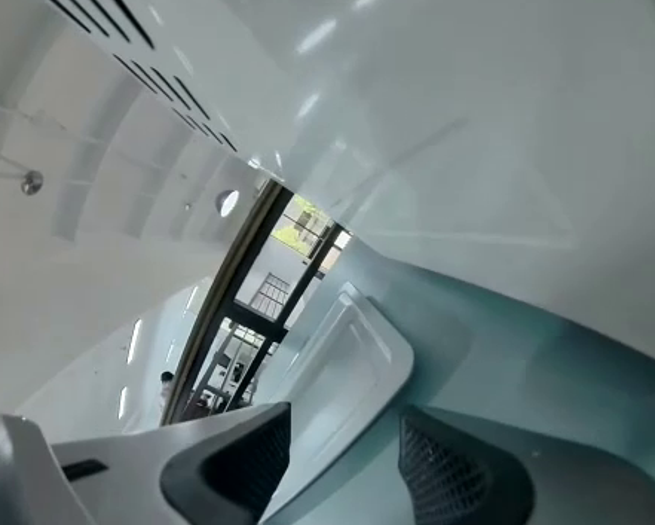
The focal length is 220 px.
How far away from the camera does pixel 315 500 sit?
0.131 m

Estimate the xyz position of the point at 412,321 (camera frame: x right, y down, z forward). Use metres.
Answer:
(0.073, 0.050, 0.180)

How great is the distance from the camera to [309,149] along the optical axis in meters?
0.099

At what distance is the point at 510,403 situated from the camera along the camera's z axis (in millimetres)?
75

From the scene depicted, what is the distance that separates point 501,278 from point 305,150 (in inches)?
4.19

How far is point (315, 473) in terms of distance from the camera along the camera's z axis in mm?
137

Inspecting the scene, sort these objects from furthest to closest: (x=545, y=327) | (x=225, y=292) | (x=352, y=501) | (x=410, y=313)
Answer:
(x=225, y=292)
(x=410, y=313)
(x=352, y=501)
(x=545, y=327)

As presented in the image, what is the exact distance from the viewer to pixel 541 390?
0.066 m

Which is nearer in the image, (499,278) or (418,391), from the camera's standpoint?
(499,278)

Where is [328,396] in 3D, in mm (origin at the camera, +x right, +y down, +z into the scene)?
(0, 145, 217)

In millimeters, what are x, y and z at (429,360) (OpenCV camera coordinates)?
(72, 67, 137)

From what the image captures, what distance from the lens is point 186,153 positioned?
363.6 centimetres

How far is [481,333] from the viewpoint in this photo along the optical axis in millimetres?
114

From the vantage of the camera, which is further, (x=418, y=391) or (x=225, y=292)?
(x=225, y=292)

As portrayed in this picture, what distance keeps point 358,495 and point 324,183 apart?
0.693ft

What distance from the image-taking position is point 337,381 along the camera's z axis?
0.725 ft

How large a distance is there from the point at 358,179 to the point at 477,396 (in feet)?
0.413

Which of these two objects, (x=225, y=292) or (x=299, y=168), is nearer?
(x=299, y=168)

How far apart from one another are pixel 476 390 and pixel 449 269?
7.1 centimetres

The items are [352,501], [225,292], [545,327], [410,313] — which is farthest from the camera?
[225,292]

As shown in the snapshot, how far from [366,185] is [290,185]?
0.119m

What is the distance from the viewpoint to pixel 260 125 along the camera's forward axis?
10.2cm

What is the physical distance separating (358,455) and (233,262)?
0.605 meters
